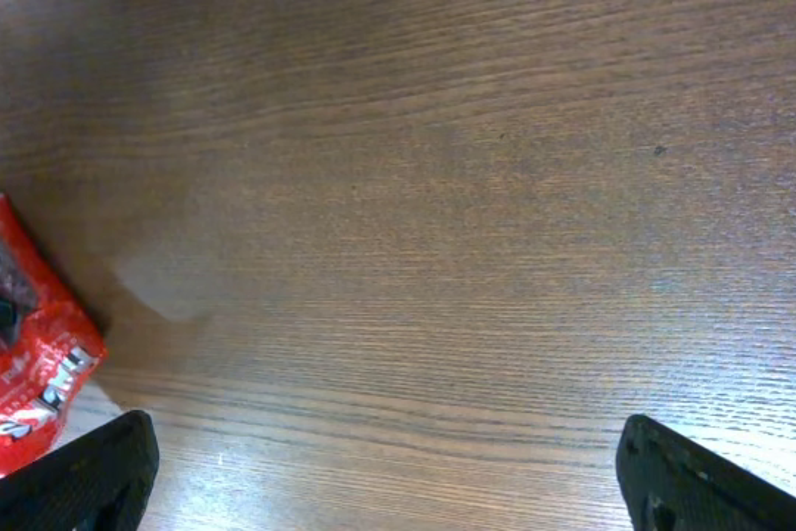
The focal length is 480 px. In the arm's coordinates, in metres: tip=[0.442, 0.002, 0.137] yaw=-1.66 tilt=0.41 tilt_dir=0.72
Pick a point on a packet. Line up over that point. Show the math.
Packet: pixel (19, 368)
Spot straight below the gripper: (475, 293)
Error right in the image ≈ -0.265 m
Error up in the image ≈ -0.057 m
Image right, in the arm's axes = (cos(yaw), sin(yaw)) = (cos(-1.66), sin(-1.66)) = (-0.089, -0.996)
Image up, in the arm's axes = (-sin(yaw), cos(yaw)) = (0.996, -0.089)
Move = error right · image right + error up · image up = -0.265 · (-0.089, -0.996) + (-0.057) · (0.996, -0.089) = (-0.033, 0.269) m
Target = tip + move = (0.442, 0.002) + (-0.033, 0.269) = (0.409, 0.271) m
Distance to move = √((-0.033)² + 0.269²) = 0.271 m
Lined up before the move (within 0.02 m)? 0.271 ≥ 0.02, so no
